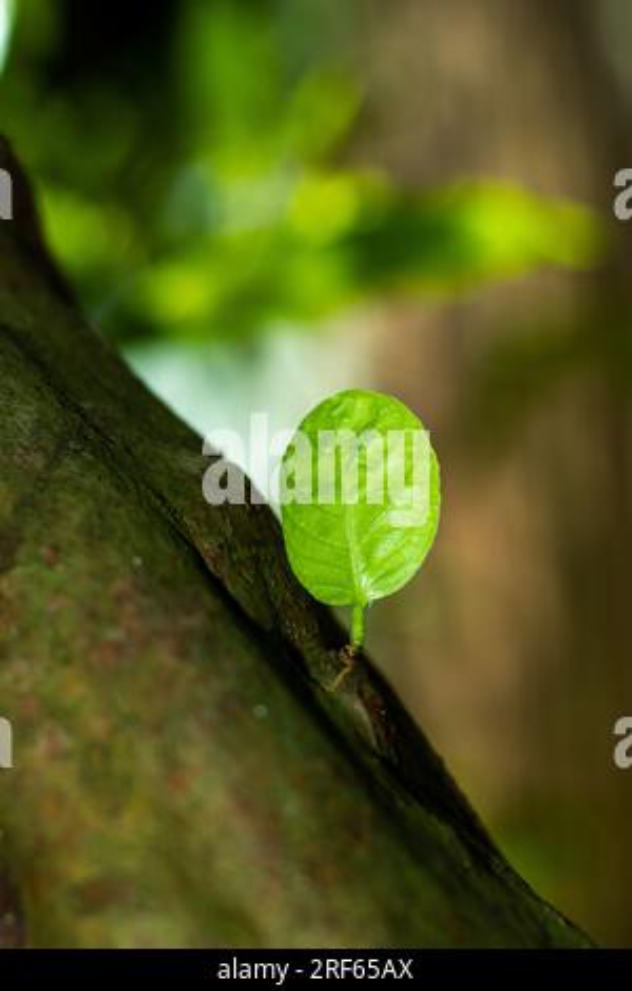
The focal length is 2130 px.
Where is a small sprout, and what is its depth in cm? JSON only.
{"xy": [359, 502], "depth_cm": 39.1}
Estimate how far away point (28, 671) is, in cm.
35.1
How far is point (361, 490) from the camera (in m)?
0.390
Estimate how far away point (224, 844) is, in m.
0.337
